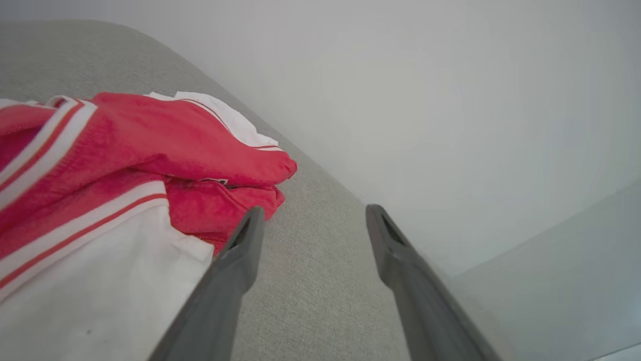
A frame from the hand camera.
**So is the garment at x=101, y=166 further from the camera than 9.3 cm, would you say? Answer in JSON.**
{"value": true}

**For this image, is the point at x=538, y=194 less than 90 cm away from the camera? Answer in JSON.**
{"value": true}

**How far does the point at x=584, y=76 lie from the point of view of this shot, in centimetres? Answer in JSON.**
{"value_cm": 47.9}

**hey which is further back, the point at x=477, y=85 or the point at x=338, y=238
Answer in JSON.**
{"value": "point at x=477, y=85"}

